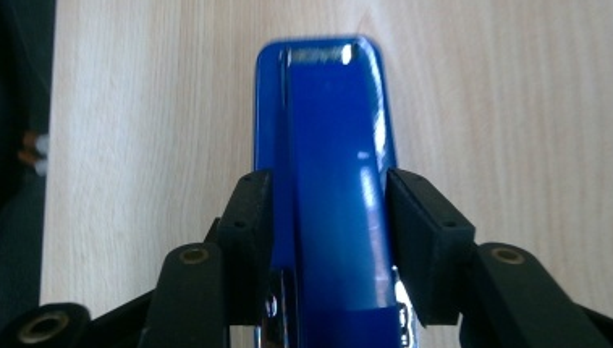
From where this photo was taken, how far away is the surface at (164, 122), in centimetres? 14.0
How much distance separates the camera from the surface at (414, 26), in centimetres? 14.6
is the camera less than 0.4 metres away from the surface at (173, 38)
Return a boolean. True
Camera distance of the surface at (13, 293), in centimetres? 18.0
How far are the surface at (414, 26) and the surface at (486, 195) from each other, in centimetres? 7.4
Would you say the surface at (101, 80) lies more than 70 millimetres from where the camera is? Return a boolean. True
